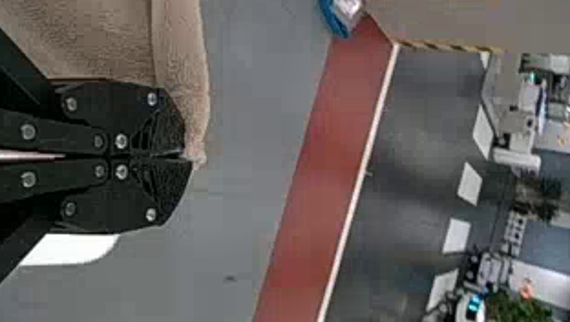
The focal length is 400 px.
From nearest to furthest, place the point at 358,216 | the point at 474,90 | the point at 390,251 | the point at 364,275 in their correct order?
the point at 358,216, the point at 364,275, the point at 390,251, the point at 474,90

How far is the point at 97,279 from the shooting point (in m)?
1.461

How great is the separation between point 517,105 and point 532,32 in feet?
16.502

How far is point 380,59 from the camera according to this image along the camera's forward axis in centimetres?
287.2

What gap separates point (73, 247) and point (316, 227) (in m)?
2.234

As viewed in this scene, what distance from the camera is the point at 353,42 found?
2.507m

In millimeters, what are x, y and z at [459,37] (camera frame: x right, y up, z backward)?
(1147, 813, -2488)

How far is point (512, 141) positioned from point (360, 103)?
687.6cm

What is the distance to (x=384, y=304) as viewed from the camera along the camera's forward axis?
13.793 feet

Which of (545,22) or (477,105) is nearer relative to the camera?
(545,22)

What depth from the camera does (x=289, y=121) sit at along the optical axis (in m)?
2.142

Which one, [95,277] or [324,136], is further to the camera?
[324,136]

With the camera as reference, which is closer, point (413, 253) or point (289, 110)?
point (289, 110)

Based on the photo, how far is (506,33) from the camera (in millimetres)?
2240

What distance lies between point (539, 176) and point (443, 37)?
12.377m

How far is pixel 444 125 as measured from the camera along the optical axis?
461.5 centimetres

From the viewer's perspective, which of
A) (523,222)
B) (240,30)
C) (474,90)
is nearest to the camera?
(240,30)

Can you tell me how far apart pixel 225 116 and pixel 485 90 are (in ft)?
18.186

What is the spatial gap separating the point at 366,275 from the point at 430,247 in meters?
2.138

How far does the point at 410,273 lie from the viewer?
4.760 meters

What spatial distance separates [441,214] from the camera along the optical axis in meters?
5.451

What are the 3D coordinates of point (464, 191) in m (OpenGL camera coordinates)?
(3.046, -0.511, -6.451)

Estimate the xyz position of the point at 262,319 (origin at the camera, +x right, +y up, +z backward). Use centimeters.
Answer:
(-12.8, -92.5, -235.9)
